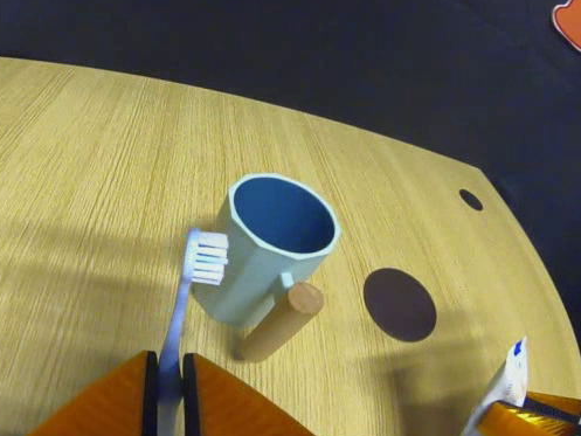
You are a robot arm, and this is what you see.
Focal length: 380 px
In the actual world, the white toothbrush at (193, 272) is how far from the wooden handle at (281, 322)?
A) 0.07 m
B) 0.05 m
A
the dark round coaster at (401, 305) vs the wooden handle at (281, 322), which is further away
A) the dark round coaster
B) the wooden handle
A
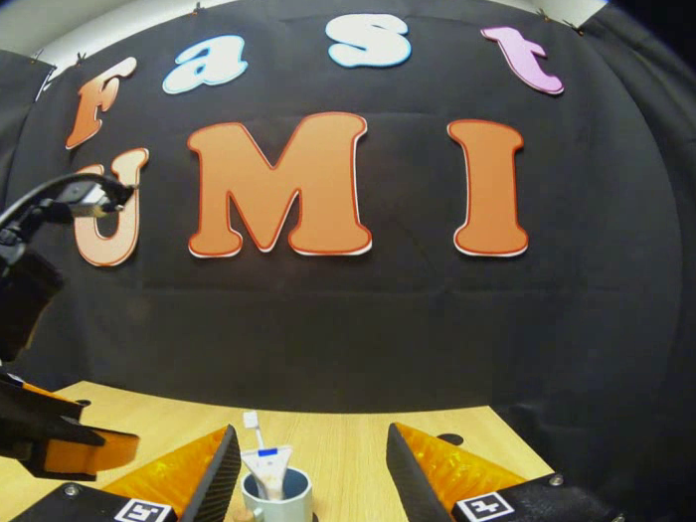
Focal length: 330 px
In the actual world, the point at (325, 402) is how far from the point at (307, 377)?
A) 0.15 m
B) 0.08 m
B
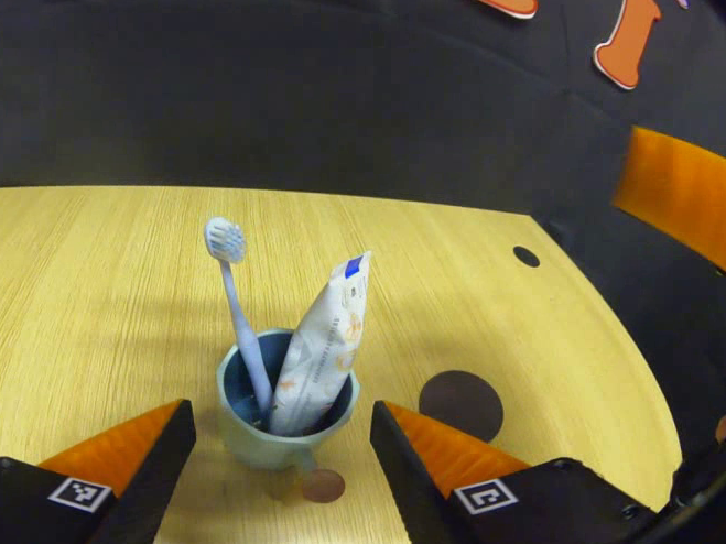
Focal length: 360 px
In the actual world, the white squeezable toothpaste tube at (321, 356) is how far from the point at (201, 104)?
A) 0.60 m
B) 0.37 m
B
